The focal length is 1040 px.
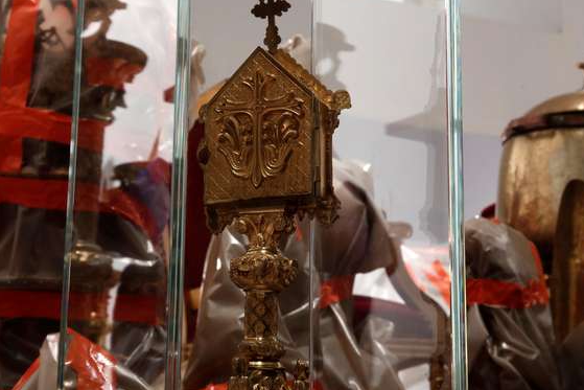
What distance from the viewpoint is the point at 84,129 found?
1.13 meters

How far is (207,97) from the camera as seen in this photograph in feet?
2.70

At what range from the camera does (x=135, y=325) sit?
1086 mm

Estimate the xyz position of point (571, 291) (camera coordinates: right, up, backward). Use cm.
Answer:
(44, -15, -162)

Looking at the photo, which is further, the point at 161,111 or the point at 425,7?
the point at 161,111

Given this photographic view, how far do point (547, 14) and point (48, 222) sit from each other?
209 centimetres

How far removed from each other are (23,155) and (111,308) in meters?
0.30

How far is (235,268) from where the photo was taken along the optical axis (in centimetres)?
71

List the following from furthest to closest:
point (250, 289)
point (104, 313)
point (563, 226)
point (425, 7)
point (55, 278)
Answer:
point (563, 226) → point (55, 278) → point (104, 313) → point (425, 7) → point (250, 289)

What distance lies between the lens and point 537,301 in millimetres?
1365

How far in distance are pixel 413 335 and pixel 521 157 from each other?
1.00 m

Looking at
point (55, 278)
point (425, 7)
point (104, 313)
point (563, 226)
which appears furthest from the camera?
point (563, 226)

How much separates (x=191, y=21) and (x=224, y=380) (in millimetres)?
324

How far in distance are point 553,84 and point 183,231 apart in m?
2.35

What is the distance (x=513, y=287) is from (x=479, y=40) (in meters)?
1.73

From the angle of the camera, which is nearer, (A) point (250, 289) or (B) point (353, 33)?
(A) point (250, 289)

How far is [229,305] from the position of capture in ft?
3.07

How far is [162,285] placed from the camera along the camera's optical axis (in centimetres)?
112

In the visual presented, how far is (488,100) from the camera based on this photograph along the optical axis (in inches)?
113

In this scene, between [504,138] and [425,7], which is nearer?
[425,7]

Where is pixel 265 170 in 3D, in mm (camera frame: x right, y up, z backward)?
(-18, 17, -715)

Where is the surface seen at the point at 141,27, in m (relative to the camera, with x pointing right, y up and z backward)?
(-0.17, 0.19, -1.19)

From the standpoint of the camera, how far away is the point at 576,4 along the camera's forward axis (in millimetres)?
2944
